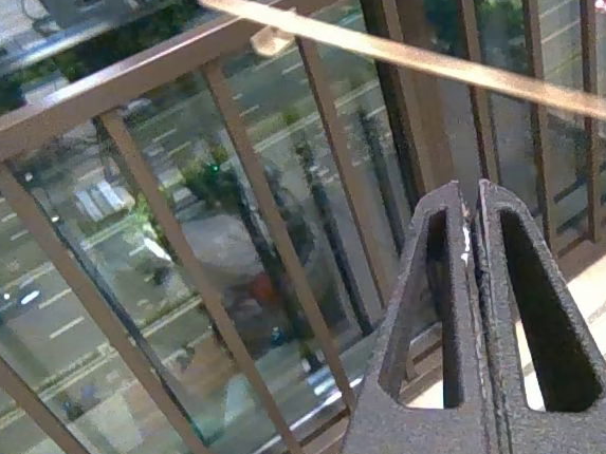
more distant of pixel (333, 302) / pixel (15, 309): Pixel (333, 302)
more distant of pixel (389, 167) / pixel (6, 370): Pixel (389, 167)
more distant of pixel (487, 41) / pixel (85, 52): Pixel (487, 41)
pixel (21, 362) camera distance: 950 millimetres
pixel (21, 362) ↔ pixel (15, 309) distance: 82 millimetres
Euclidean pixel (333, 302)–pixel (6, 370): 488 millimetres
